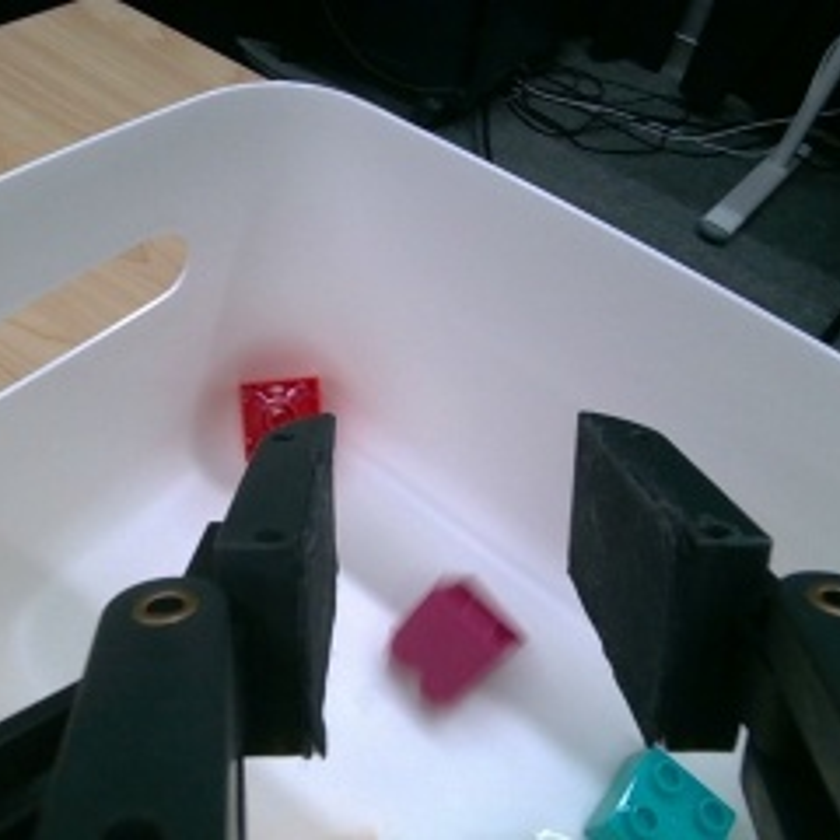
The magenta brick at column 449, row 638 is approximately 1.4 inches in width.
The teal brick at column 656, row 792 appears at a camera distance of 9.1 inches.
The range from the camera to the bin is 7.7 inches.
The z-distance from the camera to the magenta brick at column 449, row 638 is 10.2 inches.
